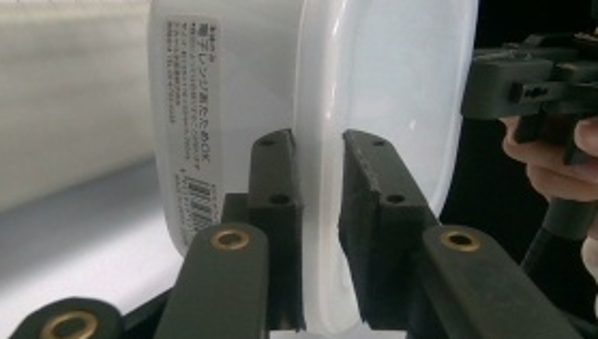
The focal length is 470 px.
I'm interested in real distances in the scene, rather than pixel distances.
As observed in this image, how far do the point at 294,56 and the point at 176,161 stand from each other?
69 mm

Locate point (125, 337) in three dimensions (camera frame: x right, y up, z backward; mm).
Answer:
(-23, -22, -61)

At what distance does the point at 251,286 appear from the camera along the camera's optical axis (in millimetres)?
65

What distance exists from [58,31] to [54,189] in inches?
5.61

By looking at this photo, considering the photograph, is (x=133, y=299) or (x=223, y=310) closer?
(x=223, y=310)

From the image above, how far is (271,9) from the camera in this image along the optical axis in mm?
136

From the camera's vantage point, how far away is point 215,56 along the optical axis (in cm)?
15.4

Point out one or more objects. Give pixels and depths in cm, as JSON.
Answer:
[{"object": "box", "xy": [305, 63], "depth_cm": 12.2}]

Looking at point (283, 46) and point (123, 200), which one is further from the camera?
point (123, 200)

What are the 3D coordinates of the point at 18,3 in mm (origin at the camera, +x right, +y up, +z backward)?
(-214, 127, -351)

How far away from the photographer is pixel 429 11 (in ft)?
0.575

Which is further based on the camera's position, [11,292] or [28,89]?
[28,89]

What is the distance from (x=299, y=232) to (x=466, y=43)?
14.2cm

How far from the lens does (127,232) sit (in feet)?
1.042

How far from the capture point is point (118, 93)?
0.365 meters

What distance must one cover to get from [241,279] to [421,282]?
0.106ft

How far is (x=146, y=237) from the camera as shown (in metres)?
0.325

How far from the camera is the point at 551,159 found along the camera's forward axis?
0.816 feet
